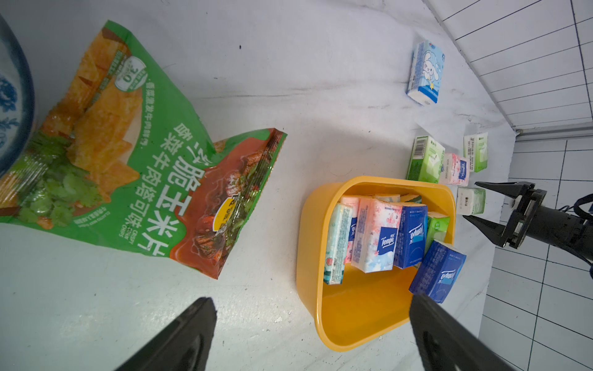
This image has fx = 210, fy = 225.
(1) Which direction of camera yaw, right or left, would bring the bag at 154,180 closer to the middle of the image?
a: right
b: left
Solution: b
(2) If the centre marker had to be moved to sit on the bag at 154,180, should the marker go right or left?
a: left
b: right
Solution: a
